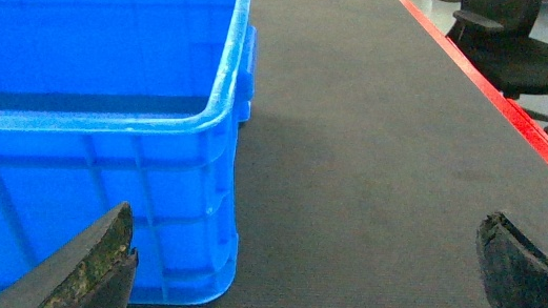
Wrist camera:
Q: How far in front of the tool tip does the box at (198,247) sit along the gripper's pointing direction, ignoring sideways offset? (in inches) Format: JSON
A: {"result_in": 5.3}
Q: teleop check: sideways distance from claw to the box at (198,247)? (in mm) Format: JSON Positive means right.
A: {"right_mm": -61}
